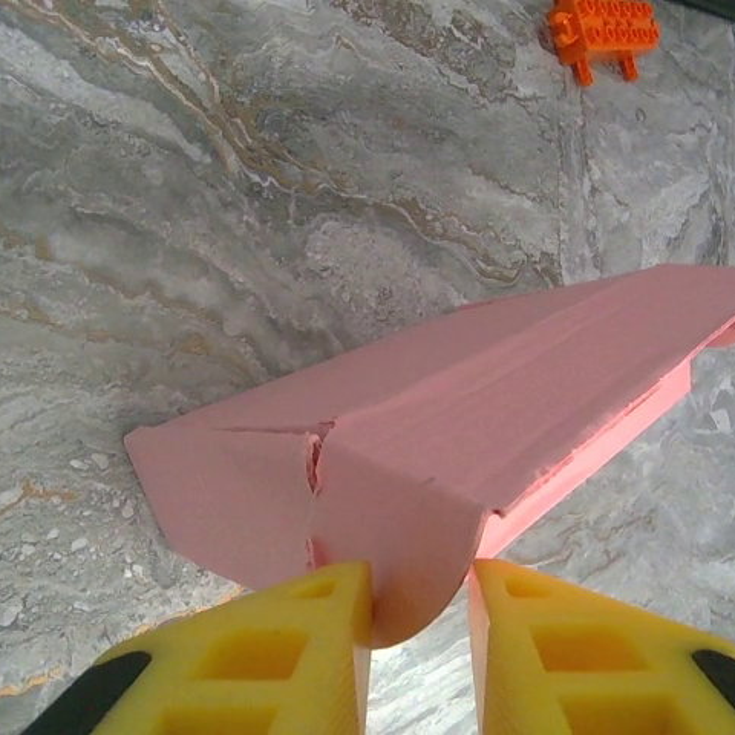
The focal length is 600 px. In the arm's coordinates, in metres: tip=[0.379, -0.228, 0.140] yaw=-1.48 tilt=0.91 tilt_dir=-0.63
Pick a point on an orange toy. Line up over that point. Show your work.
Orange toy: at (591, 29)
Spot straight below the gripper: (414, 593)
Error right in the picture: about 0.210 m
Error up in the picture: about 0.274 m
Picture right, in the arm's axes = (cos(yaw), sin(yaw)) = (cos(-1.48), sin(-1.48)) = (0.091, -0.996)
Picture up, in the arm's axes = (-sin(yaw), cos(yaw)) = (0.996, 0.091)
Move = error right * picture right + error up * picture up = 0.210 * (0.091, -0.996) + 0.274 * (0.996, 0.091) = (0.292, -0.184) m
Goal = tip + move = (0.379, -0.228) + (0.292, -0.184) = (0.671, -0.412) m
Distance to move = sqrt(0.292^2 + (-0.184)^2) = 0.345 m
Lined up before moving (within 0.02 m)? 0.345 >= 0.02, so no
